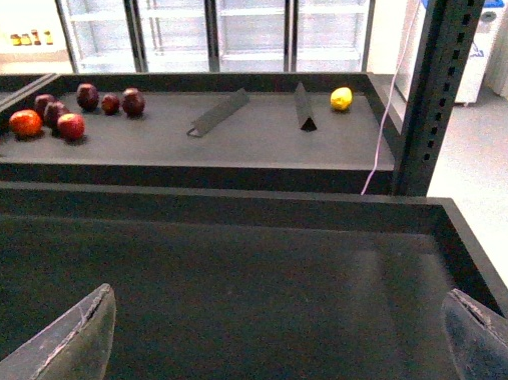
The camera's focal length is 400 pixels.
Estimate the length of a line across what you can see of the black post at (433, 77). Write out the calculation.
Physical size ≈ 7.0 cm
Opposite edges: (414, 72), (458, 85)
Size in the image = √((458 − 414)² + (85 − 72)²) = 46 px
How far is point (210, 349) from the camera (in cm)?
55.1
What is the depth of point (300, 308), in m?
0.613
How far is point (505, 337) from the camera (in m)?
0.079
